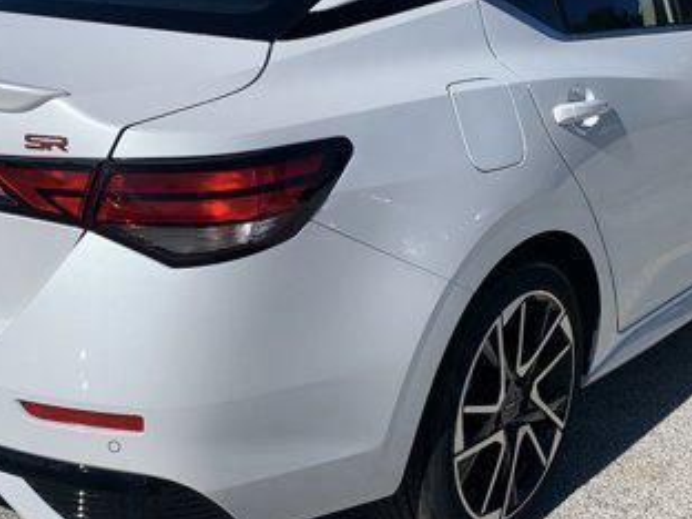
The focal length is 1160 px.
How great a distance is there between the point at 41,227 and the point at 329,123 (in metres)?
0.57

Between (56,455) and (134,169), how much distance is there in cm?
57

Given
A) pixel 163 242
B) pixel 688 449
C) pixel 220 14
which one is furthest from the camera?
pixel 688 449

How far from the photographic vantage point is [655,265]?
3260 millimetres

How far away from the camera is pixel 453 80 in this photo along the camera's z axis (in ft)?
8.20

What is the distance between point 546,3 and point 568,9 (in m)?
0.09

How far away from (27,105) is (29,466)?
681 mm

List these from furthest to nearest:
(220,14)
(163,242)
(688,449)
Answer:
(688,449), (220,14), (163,242)

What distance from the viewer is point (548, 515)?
3.05 m

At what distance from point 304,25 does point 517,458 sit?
121cm

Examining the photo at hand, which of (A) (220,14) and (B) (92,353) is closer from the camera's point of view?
(B) (92,353)

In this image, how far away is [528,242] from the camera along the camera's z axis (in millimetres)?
2670

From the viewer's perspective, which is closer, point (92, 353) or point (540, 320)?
point (92, 353)

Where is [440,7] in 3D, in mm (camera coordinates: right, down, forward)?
(212, -569, 2609)

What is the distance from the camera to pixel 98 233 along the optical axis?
2038 millimetres

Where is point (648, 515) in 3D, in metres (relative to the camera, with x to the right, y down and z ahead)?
(0.77, 0.65, 3.04)

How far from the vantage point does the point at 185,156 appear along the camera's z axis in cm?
202

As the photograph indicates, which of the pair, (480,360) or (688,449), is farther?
(688,449)

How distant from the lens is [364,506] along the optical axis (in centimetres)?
264

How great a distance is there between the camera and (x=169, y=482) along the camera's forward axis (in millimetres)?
2147

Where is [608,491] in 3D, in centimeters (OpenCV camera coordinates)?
(70, 62, 316)

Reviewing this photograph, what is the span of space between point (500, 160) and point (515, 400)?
62cm

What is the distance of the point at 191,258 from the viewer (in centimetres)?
203
